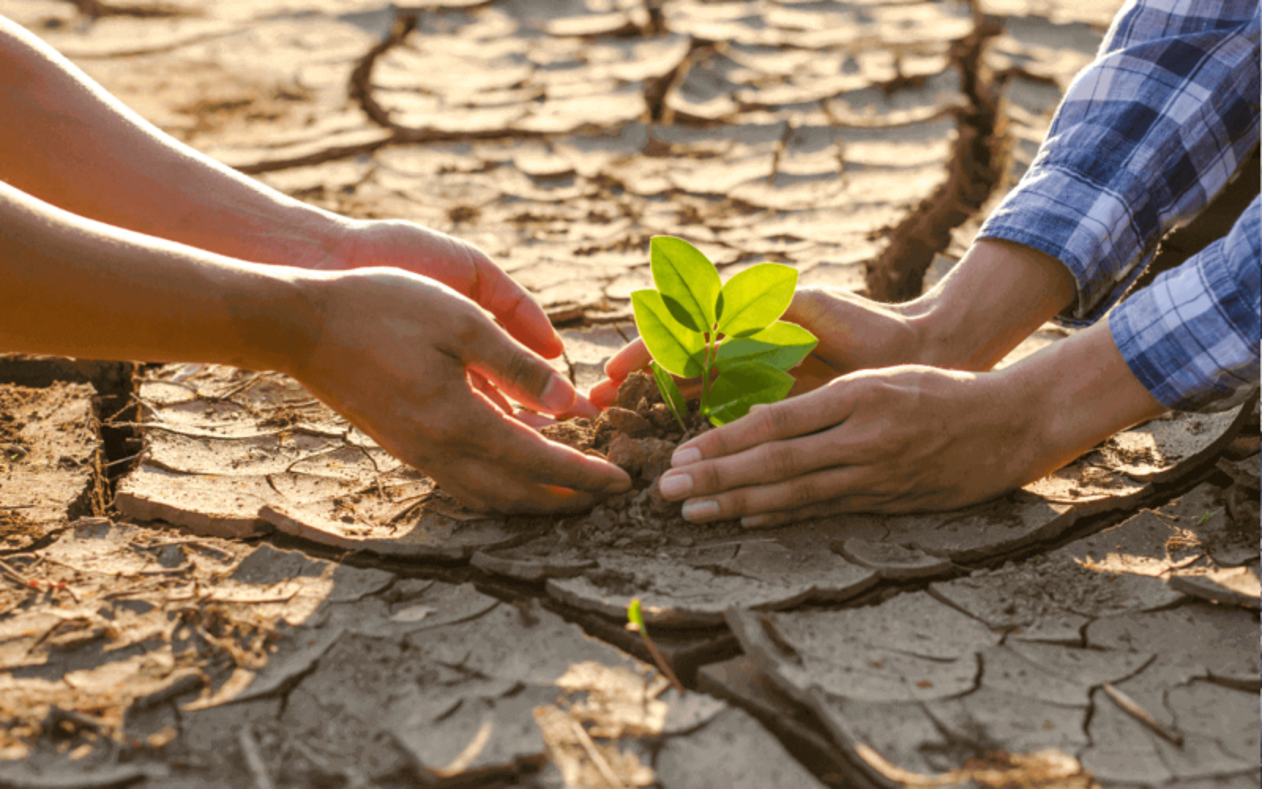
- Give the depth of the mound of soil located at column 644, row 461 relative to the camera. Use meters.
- 0.586 meters
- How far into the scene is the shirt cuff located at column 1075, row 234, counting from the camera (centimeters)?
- 63.9 centimeters
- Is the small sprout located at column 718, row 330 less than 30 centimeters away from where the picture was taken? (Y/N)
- N
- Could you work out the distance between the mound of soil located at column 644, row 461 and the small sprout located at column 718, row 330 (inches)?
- 2.6 inches
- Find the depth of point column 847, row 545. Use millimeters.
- 566 millimeters
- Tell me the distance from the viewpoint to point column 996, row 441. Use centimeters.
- 57.3 centimeters
